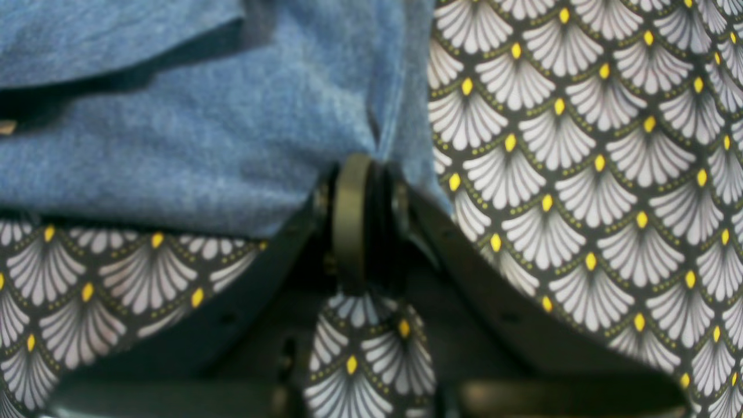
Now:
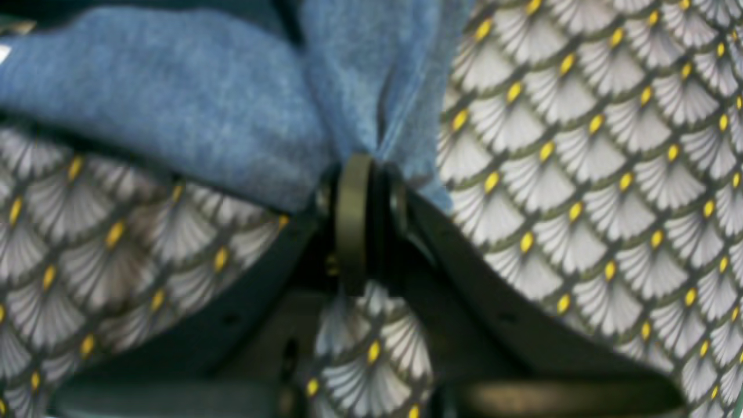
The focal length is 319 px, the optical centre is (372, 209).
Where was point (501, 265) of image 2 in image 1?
hidden
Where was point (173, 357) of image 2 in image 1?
on the gripper
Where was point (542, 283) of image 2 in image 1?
hidden
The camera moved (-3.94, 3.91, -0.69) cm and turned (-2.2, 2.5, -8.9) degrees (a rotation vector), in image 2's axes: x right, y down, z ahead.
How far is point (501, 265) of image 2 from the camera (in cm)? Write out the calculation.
In image 1: hidden, so can't triangulate
Depth by eye ≈ 12.2 cm
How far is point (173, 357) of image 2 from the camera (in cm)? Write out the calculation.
In image 1: it moves with the camera, so can't triangulate
Depth by eye ≈ 4.8 cm
